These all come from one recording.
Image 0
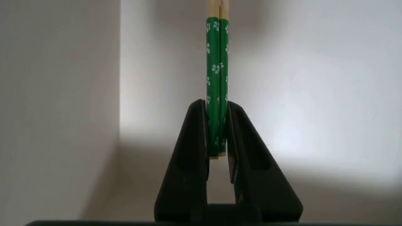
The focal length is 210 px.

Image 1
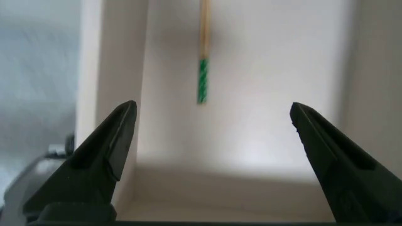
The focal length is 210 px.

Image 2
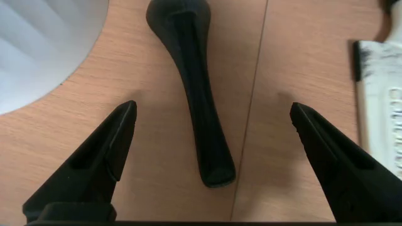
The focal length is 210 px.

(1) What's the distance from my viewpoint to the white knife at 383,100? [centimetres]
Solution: 14.1 cm
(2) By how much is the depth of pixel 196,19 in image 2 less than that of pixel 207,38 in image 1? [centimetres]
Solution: 17.9 cm
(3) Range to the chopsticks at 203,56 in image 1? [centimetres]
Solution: 32.9 cm
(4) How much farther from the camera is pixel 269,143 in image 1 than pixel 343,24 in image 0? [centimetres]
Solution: 17.3 cm
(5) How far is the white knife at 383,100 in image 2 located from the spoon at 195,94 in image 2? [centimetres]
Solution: 13.0 cm
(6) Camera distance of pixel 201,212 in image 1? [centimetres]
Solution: 33.5 cm
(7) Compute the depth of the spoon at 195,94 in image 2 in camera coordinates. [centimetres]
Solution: 13.6 cm
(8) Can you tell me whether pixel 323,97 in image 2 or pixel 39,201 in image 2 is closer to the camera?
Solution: Pixel 39,201 in image 2
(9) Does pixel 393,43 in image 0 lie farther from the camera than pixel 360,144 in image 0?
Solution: No
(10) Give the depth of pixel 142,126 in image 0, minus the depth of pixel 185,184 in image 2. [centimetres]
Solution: 10.2 cm
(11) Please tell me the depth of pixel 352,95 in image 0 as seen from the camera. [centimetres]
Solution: 19.2 cm
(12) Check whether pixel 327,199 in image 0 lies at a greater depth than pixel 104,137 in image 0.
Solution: Yes
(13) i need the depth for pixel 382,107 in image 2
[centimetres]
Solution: 14.0 cm
